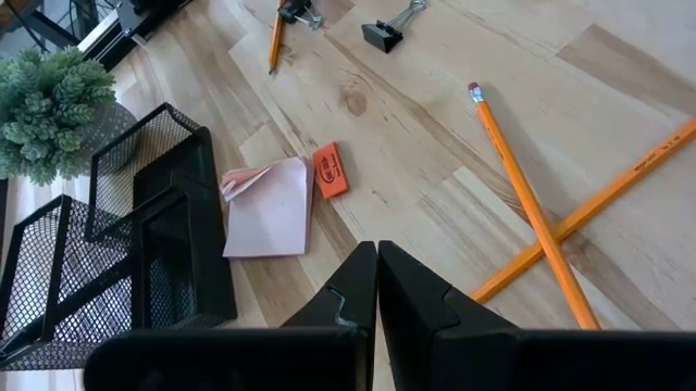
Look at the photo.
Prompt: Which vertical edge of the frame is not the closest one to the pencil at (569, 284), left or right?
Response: Left.

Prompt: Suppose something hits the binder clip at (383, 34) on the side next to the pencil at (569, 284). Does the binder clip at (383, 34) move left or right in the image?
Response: Left.

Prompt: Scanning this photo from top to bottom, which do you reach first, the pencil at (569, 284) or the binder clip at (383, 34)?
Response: The binder clip.

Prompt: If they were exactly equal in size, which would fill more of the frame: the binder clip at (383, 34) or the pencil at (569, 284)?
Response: The pencil.

